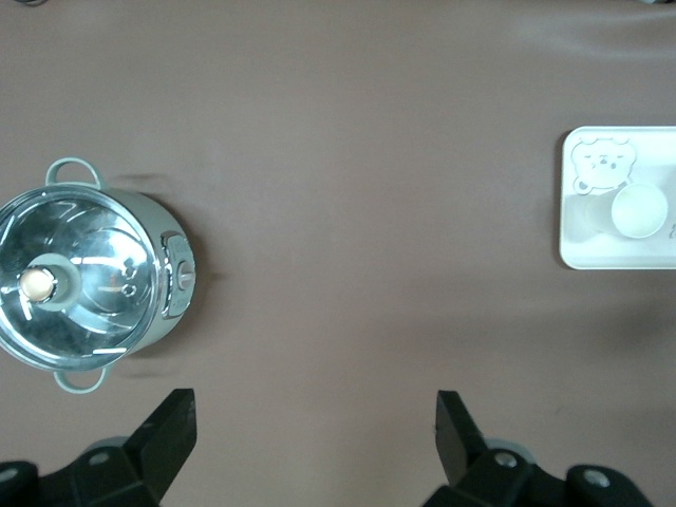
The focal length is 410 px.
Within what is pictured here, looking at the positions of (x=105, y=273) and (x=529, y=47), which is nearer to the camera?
(x=105, y=273)

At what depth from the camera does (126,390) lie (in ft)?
2.182

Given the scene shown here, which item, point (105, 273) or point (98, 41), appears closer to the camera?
point (105, 273)

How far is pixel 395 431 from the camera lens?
0.665 meters

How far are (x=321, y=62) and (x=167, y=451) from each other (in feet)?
2.044

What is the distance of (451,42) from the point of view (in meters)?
0.631

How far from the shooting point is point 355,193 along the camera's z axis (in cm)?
64.5

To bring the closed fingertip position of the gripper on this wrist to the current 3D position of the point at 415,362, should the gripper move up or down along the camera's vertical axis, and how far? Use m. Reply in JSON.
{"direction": "down", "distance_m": 0.106}

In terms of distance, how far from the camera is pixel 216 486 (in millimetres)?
674

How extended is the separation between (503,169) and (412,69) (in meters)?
0.211

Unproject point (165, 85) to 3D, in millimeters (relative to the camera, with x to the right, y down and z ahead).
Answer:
(-276, -271, 636)

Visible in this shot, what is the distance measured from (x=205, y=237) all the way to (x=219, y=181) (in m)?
0.091

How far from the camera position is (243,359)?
2.168 feet

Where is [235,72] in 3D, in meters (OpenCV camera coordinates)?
(-0.166, -0.290, 0.635)

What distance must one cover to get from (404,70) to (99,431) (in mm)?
762

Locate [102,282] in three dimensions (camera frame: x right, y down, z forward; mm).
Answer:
(-329, 34, 561)

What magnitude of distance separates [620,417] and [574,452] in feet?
0.310

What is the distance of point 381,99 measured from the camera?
0.636 m

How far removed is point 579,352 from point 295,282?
472 millimetres

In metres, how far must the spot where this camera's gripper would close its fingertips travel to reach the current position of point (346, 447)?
0.561

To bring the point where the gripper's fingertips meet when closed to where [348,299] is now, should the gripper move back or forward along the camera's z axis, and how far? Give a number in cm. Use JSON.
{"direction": "forward", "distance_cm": 49.0}

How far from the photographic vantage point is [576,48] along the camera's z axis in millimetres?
631

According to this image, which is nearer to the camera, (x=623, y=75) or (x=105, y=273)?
(x=105, y=273)

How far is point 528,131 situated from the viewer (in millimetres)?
638

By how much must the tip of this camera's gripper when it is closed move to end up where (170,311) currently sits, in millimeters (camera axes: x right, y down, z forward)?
(-222, 10, 390)
